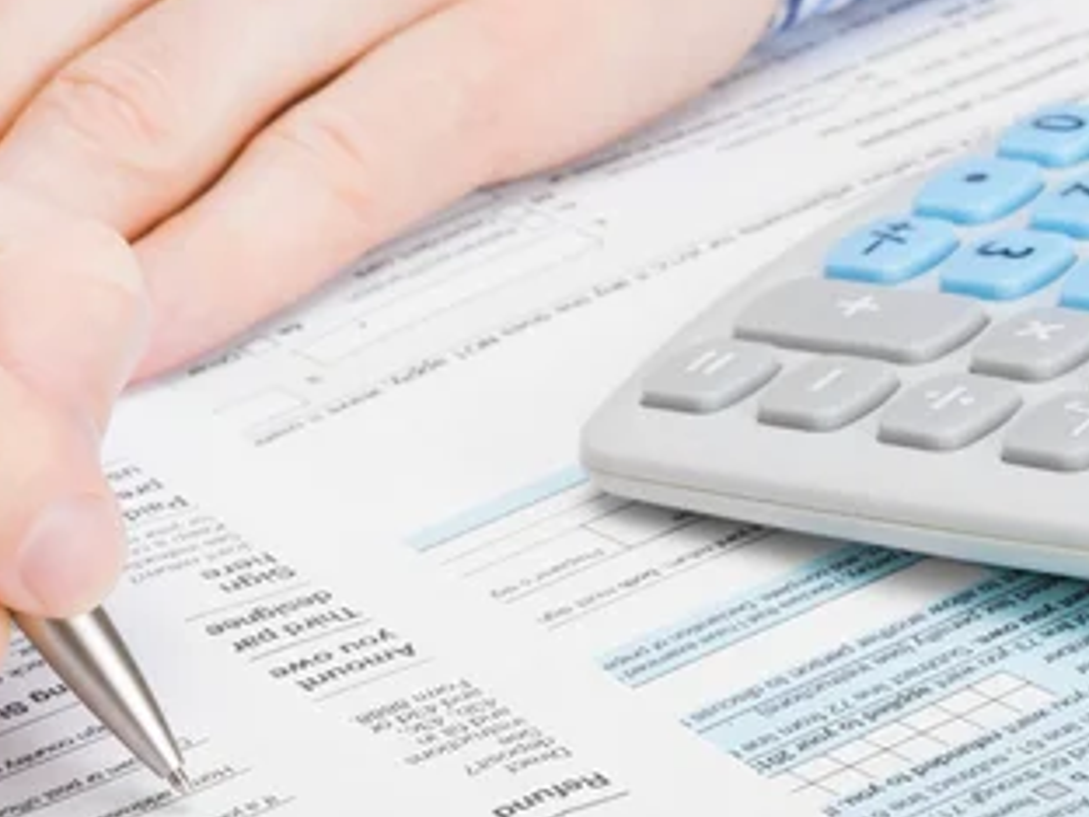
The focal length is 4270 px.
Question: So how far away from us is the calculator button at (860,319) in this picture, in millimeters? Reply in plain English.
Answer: 487 mm, roughly.

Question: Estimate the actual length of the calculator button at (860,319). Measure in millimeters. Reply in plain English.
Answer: I'd guess 27 mm.

